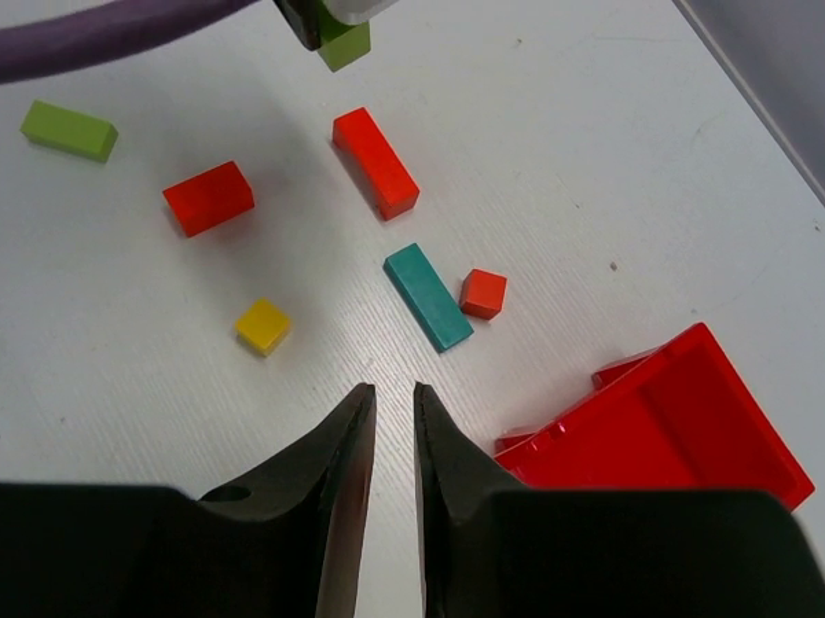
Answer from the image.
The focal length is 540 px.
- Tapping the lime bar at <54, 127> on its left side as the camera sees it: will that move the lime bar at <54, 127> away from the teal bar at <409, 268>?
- no
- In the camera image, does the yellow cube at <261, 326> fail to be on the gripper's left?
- no
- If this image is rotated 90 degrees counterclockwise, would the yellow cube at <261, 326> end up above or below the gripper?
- below
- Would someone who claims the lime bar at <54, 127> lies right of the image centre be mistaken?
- yes
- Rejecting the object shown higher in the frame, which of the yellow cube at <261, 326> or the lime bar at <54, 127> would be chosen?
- the yellow cube
